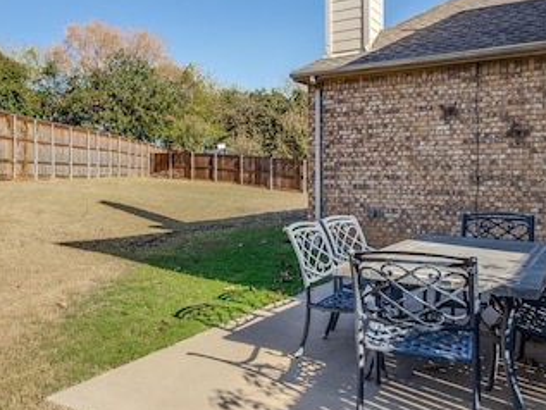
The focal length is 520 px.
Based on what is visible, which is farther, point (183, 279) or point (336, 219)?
point (183, 279)

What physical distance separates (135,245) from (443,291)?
721 centimetres

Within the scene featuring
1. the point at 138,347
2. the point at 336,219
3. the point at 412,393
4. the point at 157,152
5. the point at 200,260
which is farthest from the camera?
the point at 157,152

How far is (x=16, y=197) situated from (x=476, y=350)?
12.6m

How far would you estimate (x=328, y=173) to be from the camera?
9.49 m

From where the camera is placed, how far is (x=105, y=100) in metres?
29.2

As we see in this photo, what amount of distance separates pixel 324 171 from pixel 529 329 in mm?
6208

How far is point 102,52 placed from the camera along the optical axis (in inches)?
1378

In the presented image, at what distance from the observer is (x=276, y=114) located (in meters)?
33.0

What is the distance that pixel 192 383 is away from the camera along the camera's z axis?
330cm

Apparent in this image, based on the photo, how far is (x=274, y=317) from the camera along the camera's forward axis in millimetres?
4885

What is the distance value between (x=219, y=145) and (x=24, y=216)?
71.4ft

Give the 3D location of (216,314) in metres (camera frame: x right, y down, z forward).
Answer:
(-0.56, 1.03, 4.98)

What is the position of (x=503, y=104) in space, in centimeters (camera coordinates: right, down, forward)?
(336, -151, 824)

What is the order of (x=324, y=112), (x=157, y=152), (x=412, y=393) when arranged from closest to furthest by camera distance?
1. (x=412, y=393)
2. (x=324, y=112)
3. (x=157, y=152)

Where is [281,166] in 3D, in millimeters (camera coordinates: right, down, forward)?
(323, -1976, 26491)

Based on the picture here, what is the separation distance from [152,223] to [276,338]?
8717 mm

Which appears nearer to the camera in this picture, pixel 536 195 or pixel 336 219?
pixel 336 219

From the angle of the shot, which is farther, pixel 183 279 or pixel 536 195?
pixel 536 195

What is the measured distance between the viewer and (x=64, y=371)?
347 centimetres

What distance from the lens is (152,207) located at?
1516 cm

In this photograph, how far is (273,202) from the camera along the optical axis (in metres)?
20.0

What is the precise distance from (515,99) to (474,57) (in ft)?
2.77
